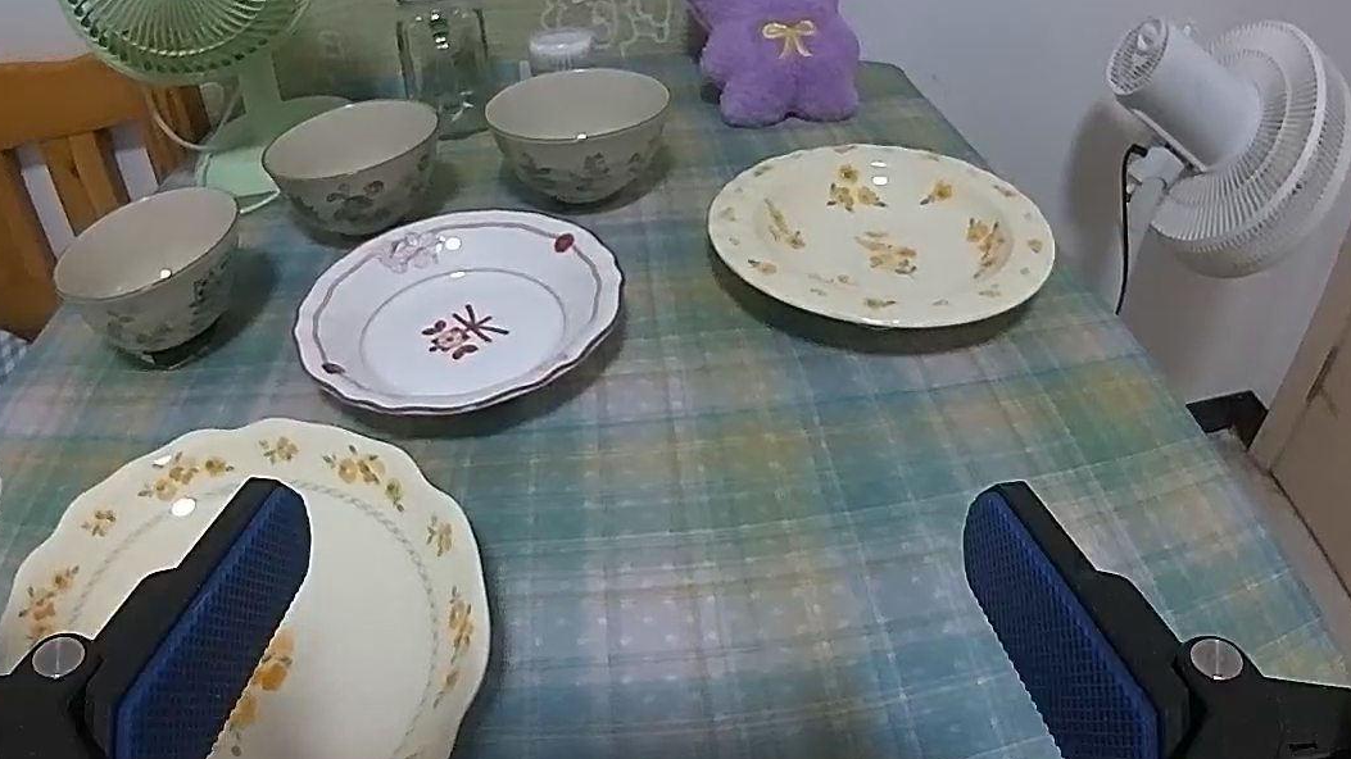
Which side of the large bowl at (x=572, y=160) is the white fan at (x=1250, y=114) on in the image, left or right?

right

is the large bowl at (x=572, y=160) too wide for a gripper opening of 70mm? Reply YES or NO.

YES

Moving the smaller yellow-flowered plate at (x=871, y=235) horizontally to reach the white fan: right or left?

right

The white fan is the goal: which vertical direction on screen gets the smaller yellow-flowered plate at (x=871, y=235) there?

up

